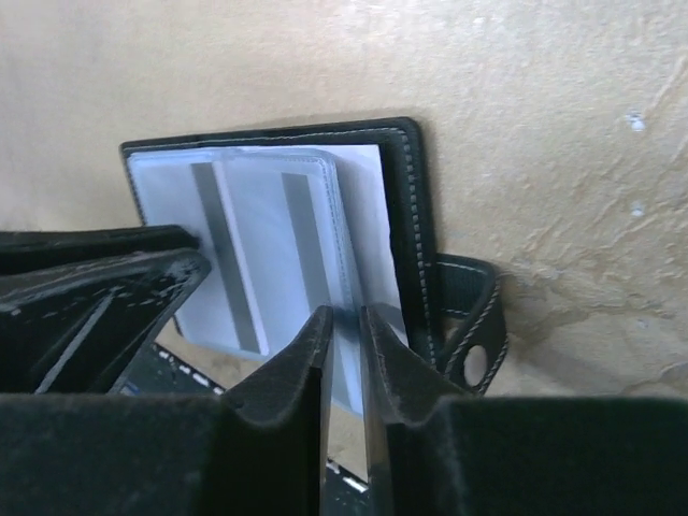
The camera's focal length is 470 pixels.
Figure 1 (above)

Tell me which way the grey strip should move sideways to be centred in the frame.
right

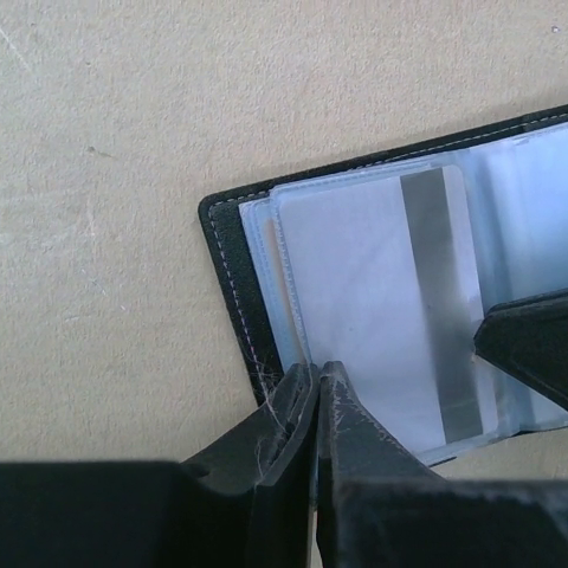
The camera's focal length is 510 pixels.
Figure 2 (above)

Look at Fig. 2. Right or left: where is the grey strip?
right

